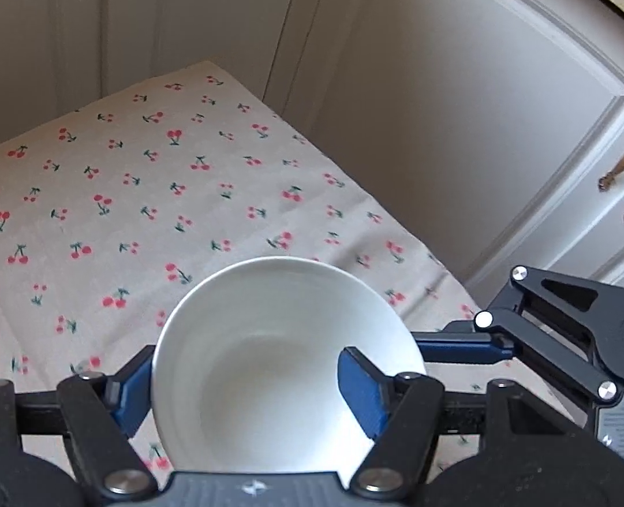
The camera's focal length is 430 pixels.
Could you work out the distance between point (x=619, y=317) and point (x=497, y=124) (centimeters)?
53 cm.
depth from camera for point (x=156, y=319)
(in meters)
0.24 m.
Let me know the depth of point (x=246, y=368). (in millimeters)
160 mm.
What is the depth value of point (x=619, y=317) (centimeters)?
14 cm.
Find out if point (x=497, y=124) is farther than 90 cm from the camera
No.
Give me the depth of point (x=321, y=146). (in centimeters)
87 cm.
